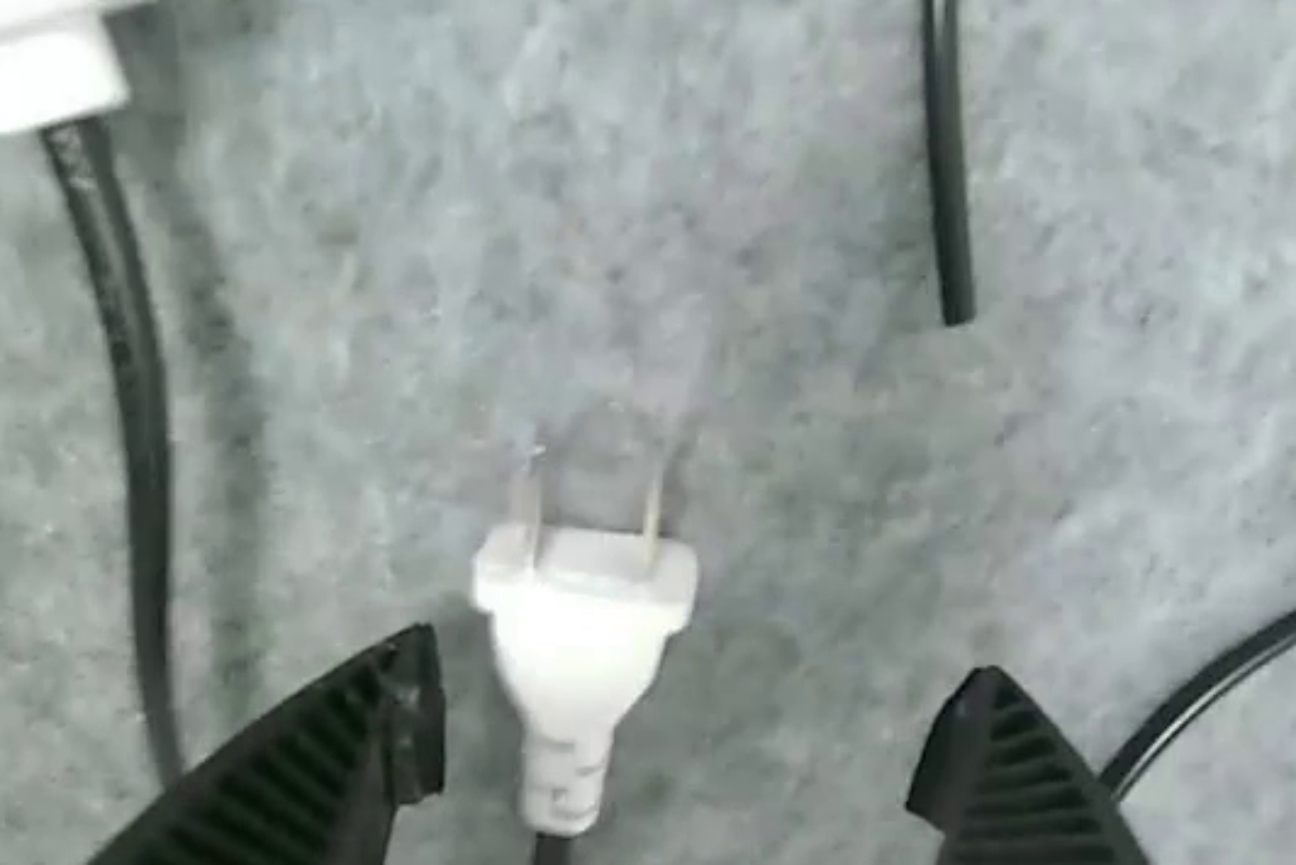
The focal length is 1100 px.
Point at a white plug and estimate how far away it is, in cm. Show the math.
Position in the image: (583, 605)
Endpoints: (473, 598), (652, 680)
Size in the image = √((652 - 473)² + (680 - 598)²) = 197 px
True size ≈ 2.3 cm
Distance = focal length · true size / size in the image = 1100 · 2.3 / 197 = 12.8 cm
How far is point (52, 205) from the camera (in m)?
0.106
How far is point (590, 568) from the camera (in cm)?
12.3
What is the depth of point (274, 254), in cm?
11.1
